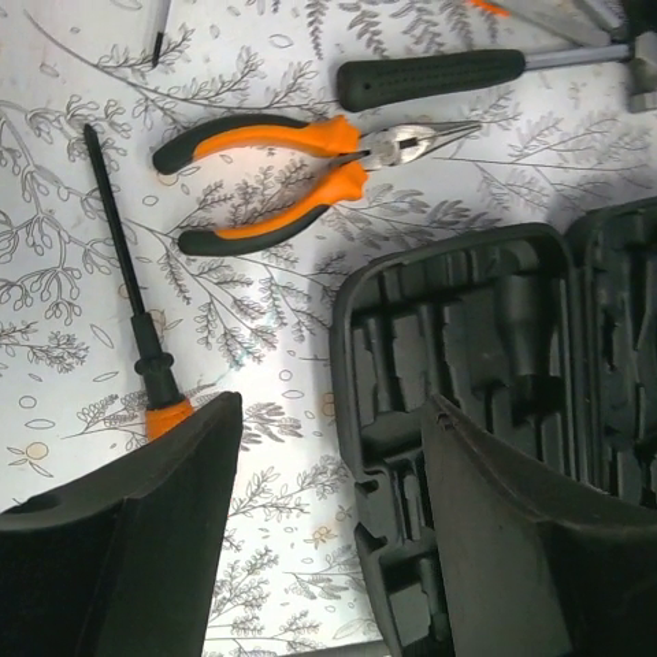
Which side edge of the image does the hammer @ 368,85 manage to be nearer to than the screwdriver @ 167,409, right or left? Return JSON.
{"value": "right"}
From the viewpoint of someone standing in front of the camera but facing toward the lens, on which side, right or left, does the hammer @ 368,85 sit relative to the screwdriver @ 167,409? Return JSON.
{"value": "left"}
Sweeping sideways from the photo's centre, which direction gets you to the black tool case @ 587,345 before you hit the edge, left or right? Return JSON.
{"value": "right"}
